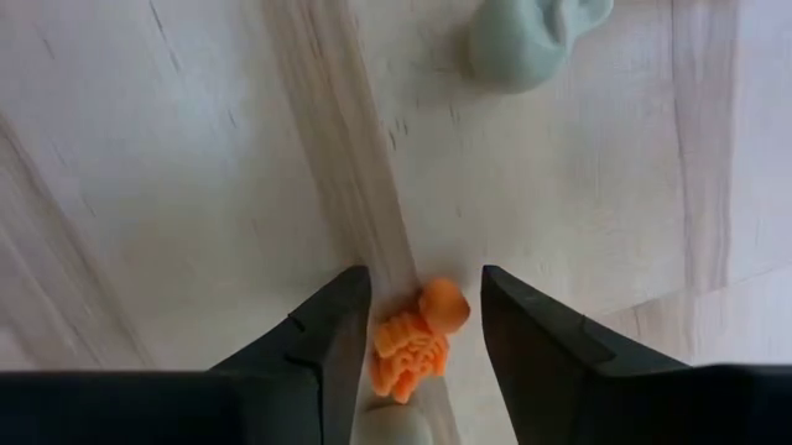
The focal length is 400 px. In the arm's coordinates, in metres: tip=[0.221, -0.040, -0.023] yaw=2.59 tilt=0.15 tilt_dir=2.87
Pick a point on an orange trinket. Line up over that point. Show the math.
Orange trinket: at (421, 341)
Where the gripper would land: (432, 288)
Error right in the picture ≈ -0.007 m
Error up in the picture ≈ -0.006 m
Picture right, in the arm's axes = (cos(yaw), sin(yaw)) = (cos(2.59), sin(2.59)) = (-0.852, 0.524)
Picture up, in the arm's axes = (-sin(yaw), cos(yaw)) = (-0.524, -0.852)
Move = error right × picture right + error up × picture up = -0.007 × (-0.852, 0.524) + (-0.006) × (-0.524, -0.852) = (0.009, 0.001) m
Target = tip + move = (0.221, -0.040) + (0.009, 0.001) = (0.230, -0.039) m
Distance to move = √(0.009² + 0.001²) = 0.009 m
Lined up before the move (within 0.02 m)? 0.009 < 0.02, so yes
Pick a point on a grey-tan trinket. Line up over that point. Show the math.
Grey-tan trinket: at (532, 42)
Where the gripper would land: (432, 288)
Error right in the picture ≈ 0.013 m
Error up in the picture ≈ 0.059 m
Picture right, in the arm's axes = (cos(yaw), sin(yaw)) = (cos(2.59), sin(2.59)) = (-0.852, 0.524)
Picture up, in the arm's axes = (-sin(yaw), cos(yaw)) = (-0.524, -0.852)
Move = error right × picture right + error up × picture up = 0.013 × (-0.852, 0.524) + 0.059 × (-0.524, -0.852) = (-0.042, -0.043) m
Target = tip + move = (0.221, -0.040) + (-0.042, -0.043) = (0.179, -0.083) m
Distance to move = √((-0.042)² + (-0.043)²) = 0.060 m
Lined up before the move (within 0.02 m)? 0.060 ≥ 0.02, so no
